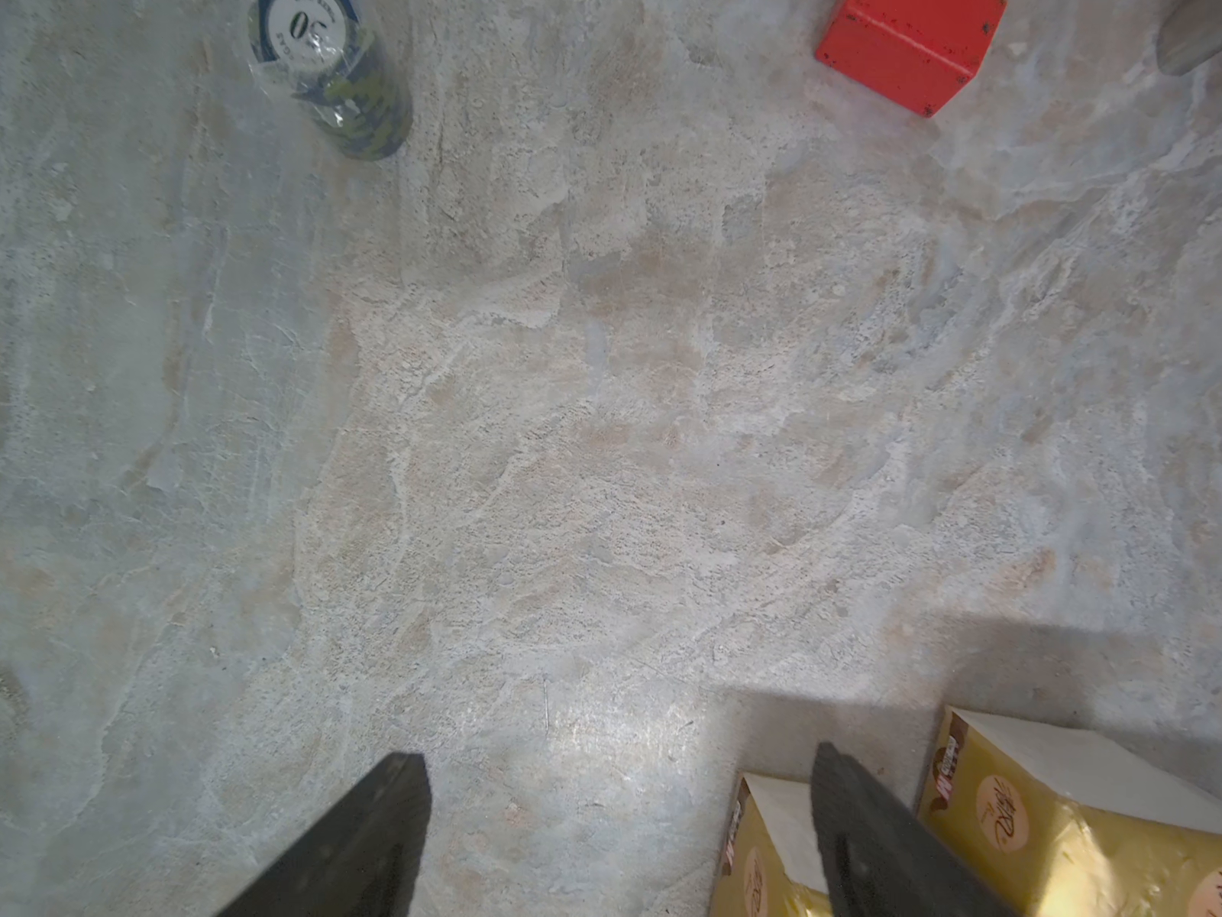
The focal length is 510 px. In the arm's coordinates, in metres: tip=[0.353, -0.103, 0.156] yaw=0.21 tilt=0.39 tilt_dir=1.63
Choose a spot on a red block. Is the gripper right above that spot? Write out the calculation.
Red block: pixel (910, 49)
Going straight down, the gripper lands at: (607, 568)
Offset right in the picture ≈ 0.116 m
Offset up in the picture ≈ 0.195 m
Picture right, in the arm's axes = (cos(yaw), sin(yaw)) = (cos(0.21), sin(0.21)) = (0.978, 0.208)
Picture up, in the arm's axes = (-sin(yaw), cos(yaw)) = (-0.208, 0.978)
Move = offset right × picture right + offset up × picture up = 0.116 × (0.978, 0.208) + 0.195 × (-0.208, 0.978) = (0.073, 0.215) m
Goal = tip + move = (0.353, -0.103) + (0.073, 0.215) = (0.426, 0.112) m
Length of the move = √(0.073² + 0.215²) = 0.227 m
Lined up (within 0.02 m)? 0.227 ≥ 0.02, so no
